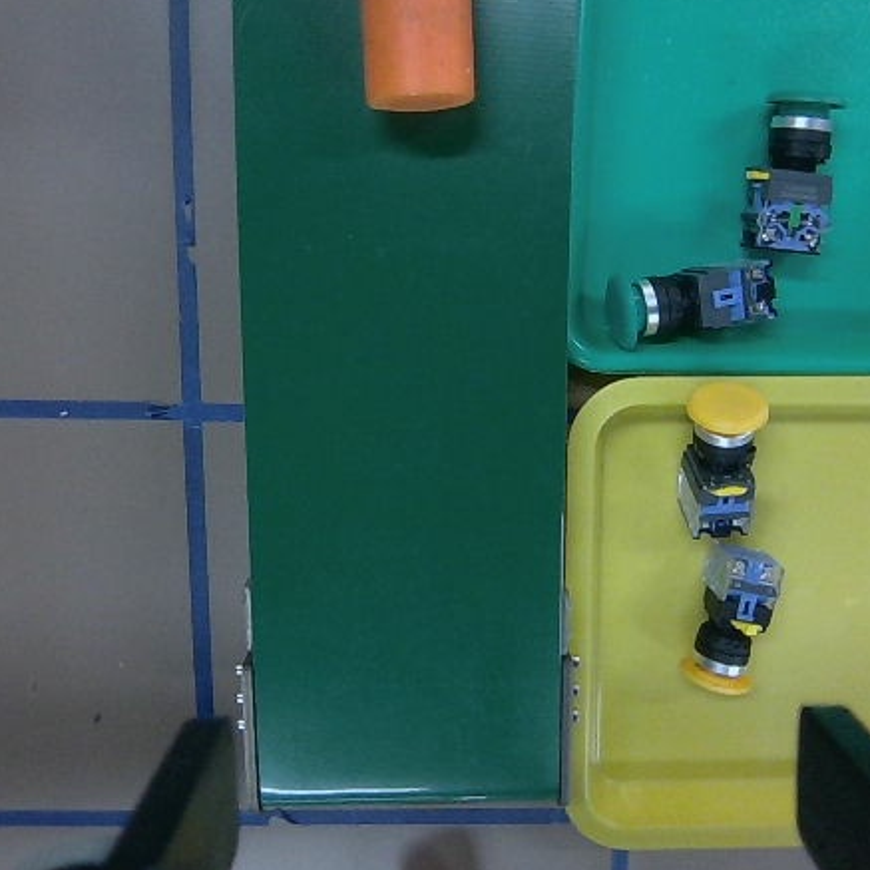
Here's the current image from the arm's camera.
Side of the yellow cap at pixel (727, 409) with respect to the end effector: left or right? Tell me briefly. I'd say right.
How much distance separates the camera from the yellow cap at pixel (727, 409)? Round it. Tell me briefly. That's 45 cm.
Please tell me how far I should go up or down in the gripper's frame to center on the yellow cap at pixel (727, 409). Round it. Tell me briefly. 2 cm up in the wrist view.
